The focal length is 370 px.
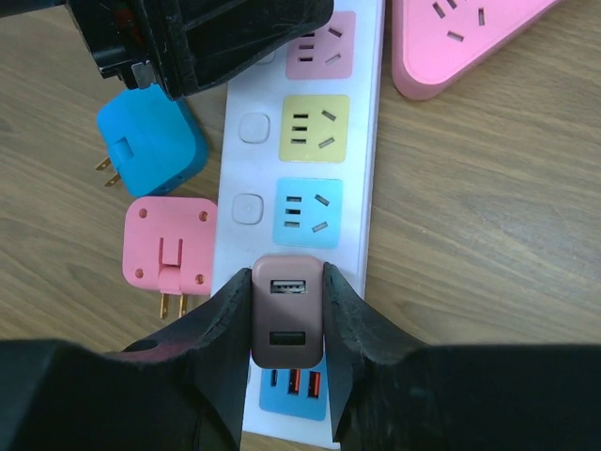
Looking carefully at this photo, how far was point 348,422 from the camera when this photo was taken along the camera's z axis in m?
0.065

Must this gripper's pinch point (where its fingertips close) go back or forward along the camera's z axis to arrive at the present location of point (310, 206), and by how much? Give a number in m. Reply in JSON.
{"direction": "forward", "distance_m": 0.019}

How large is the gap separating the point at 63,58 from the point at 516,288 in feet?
0.999

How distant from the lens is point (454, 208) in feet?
0.608

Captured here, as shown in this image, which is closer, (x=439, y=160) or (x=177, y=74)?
(x=177, y=74)

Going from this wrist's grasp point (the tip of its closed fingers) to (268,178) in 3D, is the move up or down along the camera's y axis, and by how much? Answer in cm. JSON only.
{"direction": "up", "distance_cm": 4.2}

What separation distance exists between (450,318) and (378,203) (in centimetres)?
6.8

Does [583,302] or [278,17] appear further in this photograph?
[583,302]

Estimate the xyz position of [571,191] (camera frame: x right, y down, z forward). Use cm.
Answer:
(12.7, -1.7, 17.3)

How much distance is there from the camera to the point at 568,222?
173mm

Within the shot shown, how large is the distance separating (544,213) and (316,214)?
4.30 inches

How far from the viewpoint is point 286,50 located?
17.0 cm

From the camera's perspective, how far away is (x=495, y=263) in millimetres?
181

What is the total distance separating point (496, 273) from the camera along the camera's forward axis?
0.593 feet

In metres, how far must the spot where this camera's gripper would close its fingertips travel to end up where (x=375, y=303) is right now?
0.066

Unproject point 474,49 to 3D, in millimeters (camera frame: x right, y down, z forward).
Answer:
(85, -88, 180)

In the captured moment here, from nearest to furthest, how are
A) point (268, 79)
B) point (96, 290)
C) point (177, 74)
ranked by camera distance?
1. point (177, 74)
2. point (268, 79)
3. point (96, 290)

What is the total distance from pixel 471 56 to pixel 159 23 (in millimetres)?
139

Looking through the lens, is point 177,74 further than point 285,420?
No

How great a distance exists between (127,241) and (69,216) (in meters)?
0.062

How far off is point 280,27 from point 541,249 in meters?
0.154

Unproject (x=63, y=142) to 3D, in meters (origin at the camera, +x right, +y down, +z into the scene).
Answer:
(-0.158, -0.057, 0.243)

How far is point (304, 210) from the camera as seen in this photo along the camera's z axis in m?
0.168

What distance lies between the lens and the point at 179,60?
11.4cm

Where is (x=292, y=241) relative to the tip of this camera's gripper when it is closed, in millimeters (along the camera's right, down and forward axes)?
(1, -13, 19)

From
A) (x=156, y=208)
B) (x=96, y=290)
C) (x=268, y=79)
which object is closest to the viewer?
(x=268, y=79)

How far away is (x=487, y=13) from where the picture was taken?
0.179m
